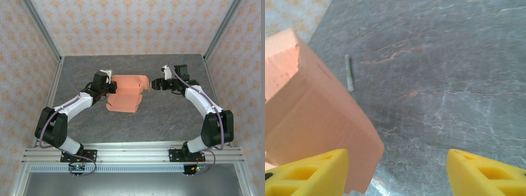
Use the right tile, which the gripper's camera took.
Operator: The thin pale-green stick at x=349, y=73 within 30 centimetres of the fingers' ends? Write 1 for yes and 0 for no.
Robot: 0
